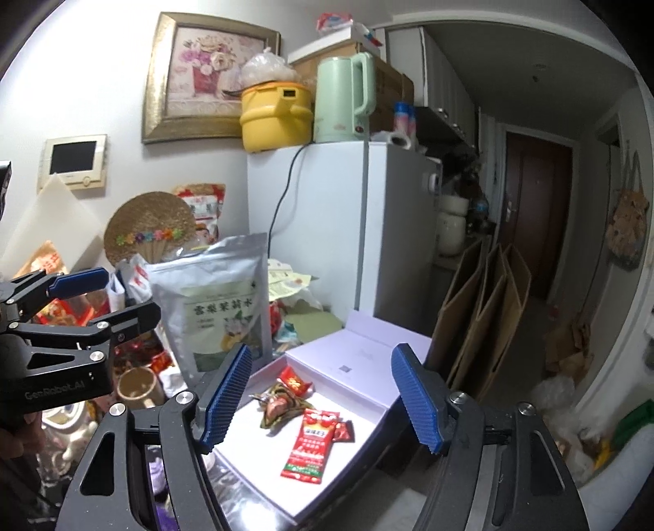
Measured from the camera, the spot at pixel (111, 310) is 37.7 cm away.
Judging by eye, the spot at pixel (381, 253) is 53.6 cm from the camera.
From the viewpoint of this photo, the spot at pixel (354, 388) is 38.3 cm away.
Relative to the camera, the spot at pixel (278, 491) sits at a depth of 25.4 cm.
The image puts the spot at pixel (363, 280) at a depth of 58.5 cm.
